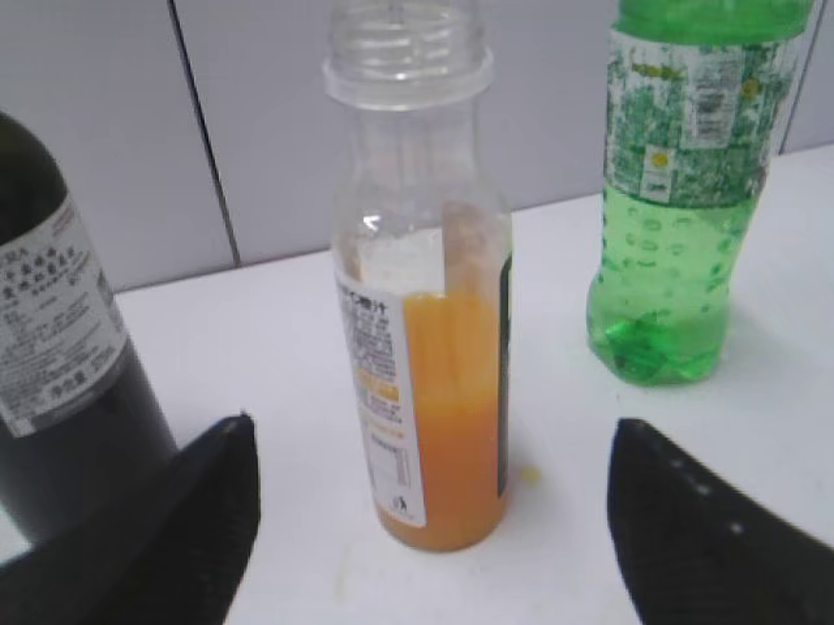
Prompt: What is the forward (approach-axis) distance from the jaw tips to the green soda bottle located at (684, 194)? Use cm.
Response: 13.1 centimeters

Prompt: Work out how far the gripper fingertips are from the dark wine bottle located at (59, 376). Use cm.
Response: 12.3 centimeters

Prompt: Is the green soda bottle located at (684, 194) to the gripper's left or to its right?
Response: right

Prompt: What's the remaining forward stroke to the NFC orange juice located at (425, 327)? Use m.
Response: 0.056 meters

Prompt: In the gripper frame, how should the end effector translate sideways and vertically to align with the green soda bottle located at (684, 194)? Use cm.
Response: 9.4 centimeters to the right, then 2.1 centimeters up

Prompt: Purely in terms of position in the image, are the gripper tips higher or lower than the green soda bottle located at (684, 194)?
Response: lower

